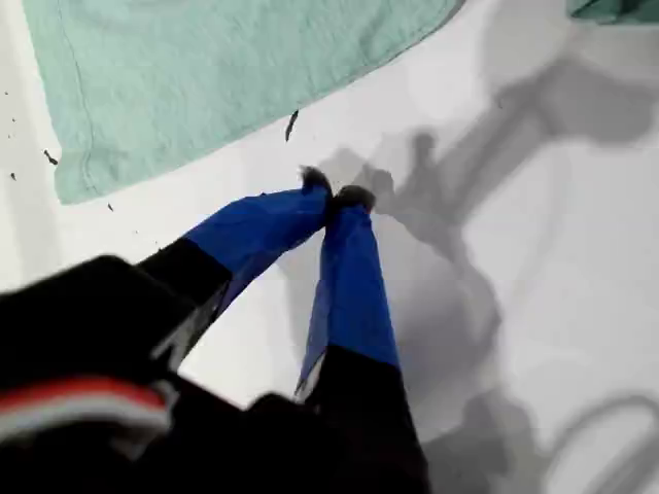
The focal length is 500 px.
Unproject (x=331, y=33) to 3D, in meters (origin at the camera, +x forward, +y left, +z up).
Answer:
(0.173, -0.002, 0.073)

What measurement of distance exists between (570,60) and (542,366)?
0.318 feet

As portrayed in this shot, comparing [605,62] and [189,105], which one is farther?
[189,105]

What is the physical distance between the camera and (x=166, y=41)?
202 millimetres

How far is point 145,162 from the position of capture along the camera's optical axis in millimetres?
221

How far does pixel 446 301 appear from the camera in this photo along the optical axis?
0.18 meters

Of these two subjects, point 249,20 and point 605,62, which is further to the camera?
point 249,20

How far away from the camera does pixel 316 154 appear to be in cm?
18.7

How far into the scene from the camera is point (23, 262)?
28.0cm

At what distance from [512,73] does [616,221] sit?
54mm

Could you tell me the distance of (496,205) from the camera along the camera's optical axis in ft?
0.54

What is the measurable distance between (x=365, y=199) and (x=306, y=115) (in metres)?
0.04

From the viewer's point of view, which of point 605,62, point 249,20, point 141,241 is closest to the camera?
point 605,62

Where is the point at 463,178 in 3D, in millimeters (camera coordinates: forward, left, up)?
(166, -45, 23)

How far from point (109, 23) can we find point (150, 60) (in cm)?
2.6

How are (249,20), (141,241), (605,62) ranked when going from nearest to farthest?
(605,62), (249,20), (141,241)

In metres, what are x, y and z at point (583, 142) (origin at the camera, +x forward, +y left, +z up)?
(0.149, -0.075, 0.031)

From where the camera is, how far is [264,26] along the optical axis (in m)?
0.18

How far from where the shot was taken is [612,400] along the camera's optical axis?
0.16m

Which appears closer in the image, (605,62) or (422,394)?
(605,62)

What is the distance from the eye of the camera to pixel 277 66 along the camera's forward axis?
0.18 m

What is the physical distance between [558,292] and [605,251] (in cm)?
1.9

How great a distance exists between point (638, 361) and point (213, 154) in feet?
0.55
